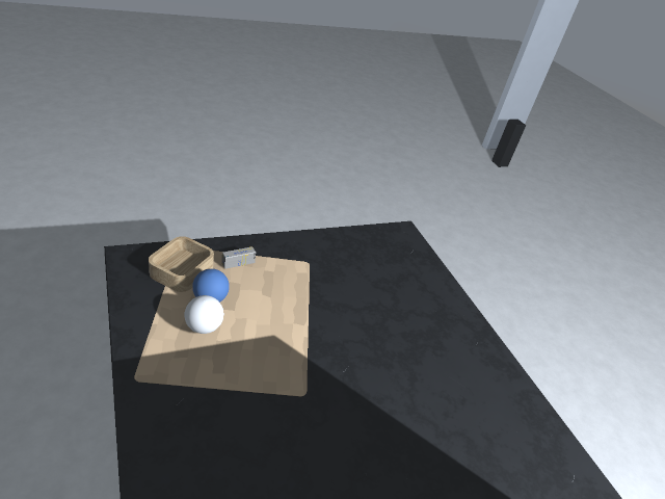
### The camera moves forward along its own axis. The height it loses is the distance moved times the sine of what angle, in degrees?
38

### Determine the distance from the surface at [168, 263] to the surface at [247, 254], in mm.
133

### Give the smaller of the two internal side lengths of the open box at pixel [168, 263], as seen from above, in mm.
69

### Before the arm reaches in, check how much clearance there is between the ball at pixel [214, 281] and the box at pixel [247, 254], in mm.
48

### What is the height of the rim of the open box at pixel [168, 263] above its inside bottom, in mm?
26

